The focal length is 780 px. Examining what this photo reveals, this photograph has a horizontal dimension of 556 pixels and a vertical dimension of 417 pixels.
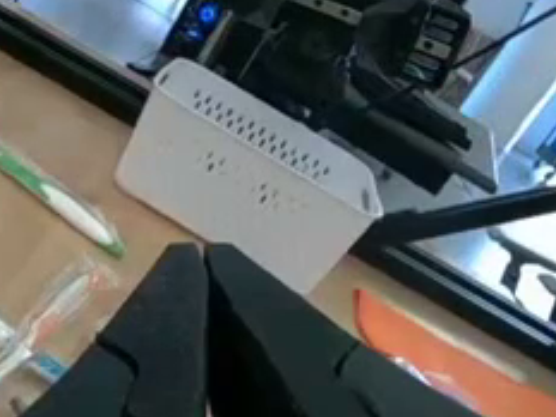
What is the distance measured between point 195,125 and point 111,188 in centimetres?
8.1

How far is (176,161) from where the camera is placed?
1.857 feet

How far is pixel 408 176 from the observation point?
113.8cm

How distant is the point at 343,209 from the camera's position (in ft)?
1.804

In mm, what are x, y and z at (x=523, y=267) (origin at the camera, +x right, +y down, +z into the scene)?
(730, 171, 2595)

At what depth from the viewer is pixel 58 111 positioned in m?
0.643

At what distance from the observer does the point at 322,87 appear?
0.713 meters

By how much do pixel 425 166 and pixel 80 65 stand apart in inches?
22.14

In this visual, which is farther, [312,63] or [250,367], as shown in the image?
[312,63]

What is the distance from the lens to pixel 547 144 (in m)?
4.857

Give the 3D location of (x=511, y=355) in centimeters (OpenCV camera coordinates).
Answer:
(20.3, 13.0, 76.8)

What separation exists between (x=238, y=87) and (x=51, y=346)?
368 millimetres

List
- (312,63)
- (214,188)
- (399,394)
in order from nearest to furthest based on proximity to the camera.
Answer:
(399,394) < (214,188) < (312,63)

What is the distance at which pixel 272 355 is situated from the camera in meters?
0.075

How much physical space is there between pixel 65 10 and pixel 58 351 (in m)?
4.114

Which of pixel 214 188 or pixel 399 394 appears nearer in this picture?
pixel 399 394

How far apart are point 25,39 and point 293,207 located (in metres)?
0.327

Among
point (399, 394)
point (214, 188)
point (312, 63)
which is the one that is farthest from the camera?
point (312, 63)

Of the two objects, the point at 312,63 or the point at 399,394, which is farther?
the point at 312,63

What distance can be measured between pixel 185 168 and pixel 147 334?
49.3 cm

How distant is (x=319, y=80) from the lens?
0.709m

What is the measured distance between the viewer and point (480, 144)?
1.296 metres

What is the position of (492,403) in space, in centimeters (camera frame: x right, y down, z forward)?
(15.4, 14.3, 63.4)
